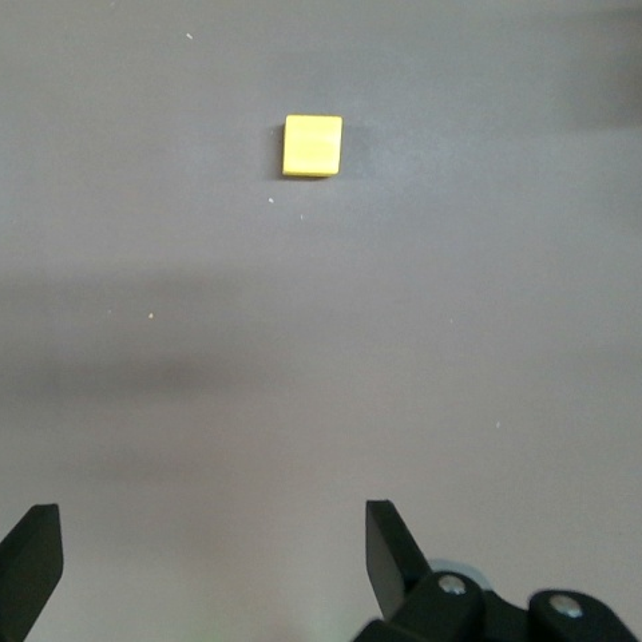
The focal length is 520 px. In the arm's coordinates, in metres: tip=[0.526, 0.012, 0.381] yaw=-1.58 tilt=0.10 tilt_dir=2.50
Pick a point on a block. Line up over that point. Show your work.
Block: pixel (312, 143)
Going straight down, the gripper lands at: (256, 308)
Gap right in the image ≈ 0.053 m
Gap up in the image ≈ 0.157 m
Image right, in the arm's axes = (cos(yaw), sin(yaw)) = (cos(-1.58), sin(-1.58)) = (-0.009, -1.000)
Image up, in the arm's axes = (-sin(yaw), cos(yaw)) = (1.000, -0.009)
Move = gap right * image right + gap up * image up = 0.053 * (-0.009, -1.000) + 0.157 * (1.000, -0.009) = (0.157, -0.054) m
Goal = tip + move = (0.526, 0.012) + (0.157, -0.054) = (0.683, -0.042) m
Distance to move = sqrt(0.157^2 + (-0.054)^2) = 0.166 m
Already lined up (within 0.02 m)? 0.166 >= 0.02, so no
